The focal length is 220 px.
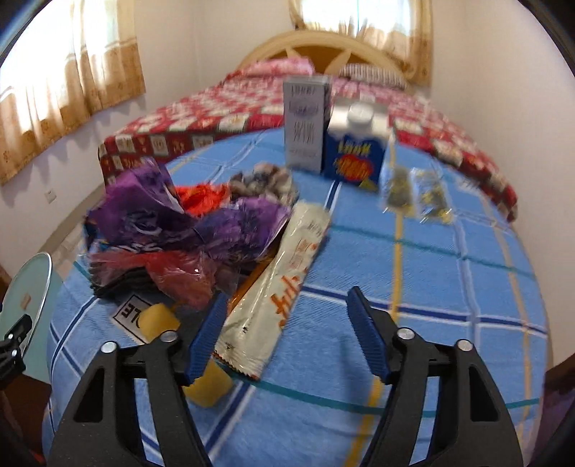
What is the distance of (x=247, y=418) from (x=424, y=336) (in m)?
0.14

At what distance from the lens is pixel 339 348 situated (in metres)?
0.13

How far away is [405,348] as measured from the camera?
0.06 meters

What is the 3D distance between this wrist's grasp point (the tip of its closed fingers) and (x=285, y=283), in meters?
0.03

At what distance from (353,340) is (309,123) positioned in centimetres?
24.6

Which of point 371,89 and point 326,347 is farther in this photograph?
point 371,89

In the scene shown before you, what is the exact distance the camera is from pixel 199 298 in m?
0.13

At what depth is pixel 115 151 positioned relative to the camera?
72.0 cm

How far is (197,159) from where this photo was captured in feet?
1.07

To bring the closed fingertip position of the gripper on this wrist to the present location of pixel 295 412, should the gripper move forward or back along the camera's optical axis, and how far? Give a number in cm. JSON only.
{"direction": "back", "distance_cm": 2.7}

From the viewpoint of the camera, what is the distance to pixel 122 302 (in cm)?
15.1

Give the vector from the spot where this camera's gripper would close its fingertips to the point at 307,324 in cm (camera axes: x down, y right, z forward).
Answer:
(2.6, 1.5, 1.7)

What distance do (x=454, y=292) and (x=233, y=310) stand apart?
0.19 meters

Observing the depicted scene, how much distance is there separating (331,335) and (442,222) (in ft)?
0.62

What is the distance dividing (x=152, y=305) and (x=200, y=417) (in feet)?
0.29

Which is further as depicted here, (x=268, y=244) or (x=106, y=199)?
(x=268, y=244)

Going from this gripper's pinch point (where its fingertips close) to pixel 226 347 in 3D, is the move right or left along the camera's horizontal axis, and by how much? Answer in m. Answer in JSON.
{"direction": "left", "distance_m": 0.040}

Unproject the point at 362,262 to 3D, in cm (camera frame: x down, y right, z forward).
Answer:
(2.3, 6.8, 18.4)

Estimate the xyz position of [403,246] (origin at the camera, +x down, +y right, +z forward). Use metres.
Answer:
(0.011, 0.115, 0.193)

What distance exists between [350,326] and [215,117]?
661 millimetres

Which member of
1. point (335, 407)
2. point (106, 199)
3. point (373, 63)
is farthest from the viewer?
point (373, 63)

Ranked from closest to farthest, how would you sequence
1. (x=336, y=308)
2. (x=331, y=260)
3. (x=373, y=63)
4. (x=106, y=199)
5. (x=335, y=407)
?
(x=106, y=199) < (x=335, y=407) < (x=336, y=308) < (x=331, y=260) < (x=373, y=63)

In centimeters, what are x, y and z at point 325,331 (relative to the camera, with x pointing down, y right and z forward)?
(6.6, 2.9, 14.3)

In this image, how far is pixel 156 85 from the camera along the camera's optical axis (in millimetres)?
1608

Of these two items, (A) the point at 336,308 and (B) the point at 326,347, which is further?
(A) the point at 336,308

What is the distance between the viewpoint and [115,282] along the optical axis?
0.441 ft

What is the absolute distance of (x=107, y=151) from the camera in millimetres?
734
